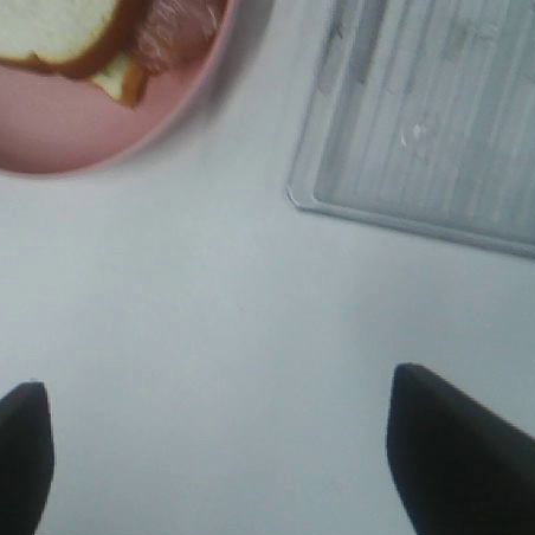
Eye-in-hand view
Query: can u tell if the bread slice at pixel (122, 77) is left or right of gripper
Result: left
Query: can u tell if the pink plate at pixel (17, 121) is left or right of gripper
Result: left
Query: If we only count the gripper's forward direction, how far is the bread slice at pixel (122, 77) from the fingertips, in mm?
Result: 213 millimetres
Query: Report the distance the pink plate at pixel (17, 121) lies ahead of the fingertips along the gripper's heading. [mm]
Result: 248 millimetres
